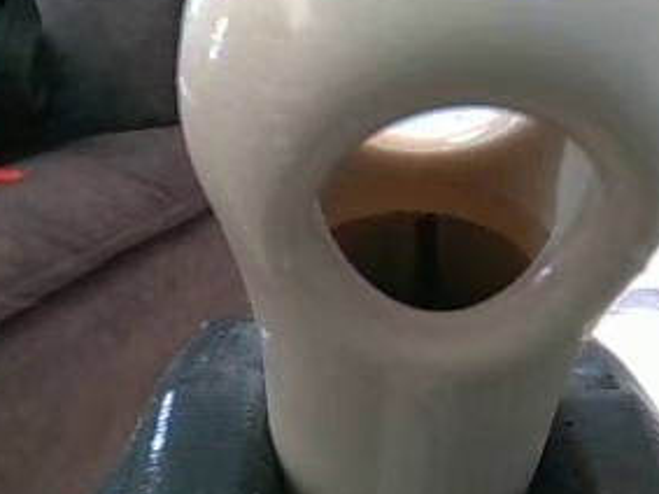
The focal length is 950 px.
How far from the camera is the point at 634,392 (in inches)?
3.02

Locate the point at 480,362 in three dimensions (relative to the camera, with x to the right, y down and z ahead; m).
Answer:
(0.009, 0.007, 0.059)

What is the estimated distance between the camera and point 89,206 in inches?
33.65

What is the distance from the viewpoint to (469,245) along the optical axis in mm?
68

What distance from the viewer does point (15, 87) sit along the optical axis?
881 millimetres

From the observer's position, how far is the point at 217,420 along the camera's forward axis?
73mm

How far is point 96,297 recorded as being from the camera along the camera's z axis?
86.2 centimetres

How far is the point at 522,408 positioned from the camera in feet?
0.207

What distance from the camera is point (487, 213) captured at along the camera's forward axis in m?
0.066

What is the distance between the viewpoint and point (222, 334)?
0.088 metres
